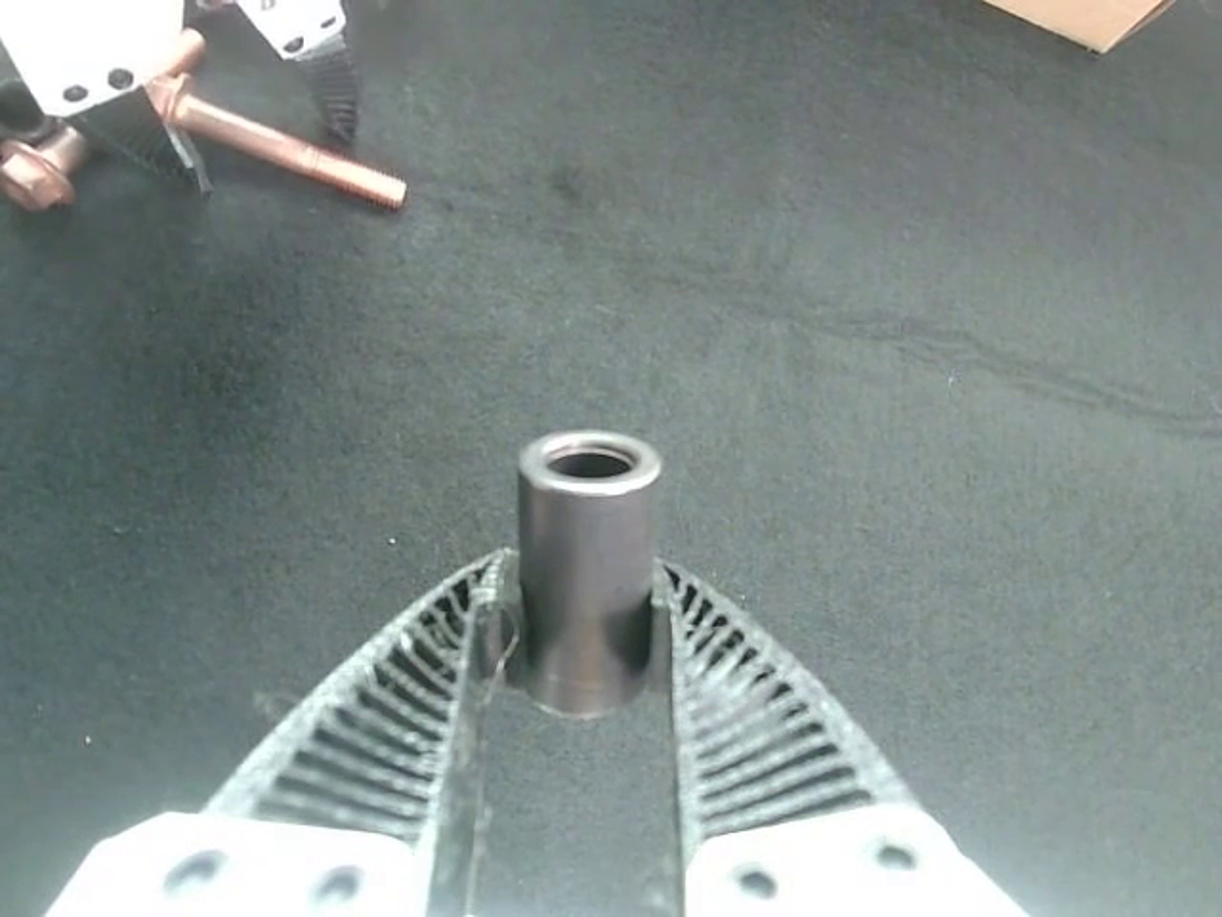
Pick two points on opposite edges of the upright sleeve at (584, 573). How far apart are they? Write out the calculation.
Physical size ~ 1.9 cm
Opposite edges: (520, 570), (653, 577)
Apparent size = sqrt((653 - 520)**2 + (577 - 570)**2) = 133 px
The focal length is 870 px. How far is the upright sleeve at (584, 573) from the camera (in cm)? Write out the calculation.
Distance from the camera = focal length * physical size / apparent size = 870 * 1.9 / 133 = 12.4 cm
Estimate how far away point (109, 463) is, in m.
0.23
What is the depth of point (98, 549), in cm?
22.6
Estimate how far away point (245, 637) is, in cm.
22.8
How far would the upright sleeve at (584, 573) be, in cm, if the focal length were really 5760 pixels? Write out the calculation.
Distance from the camera = focal length * physical size / apparent size = 5760 * 1.9 / 133 = 82.3 cm
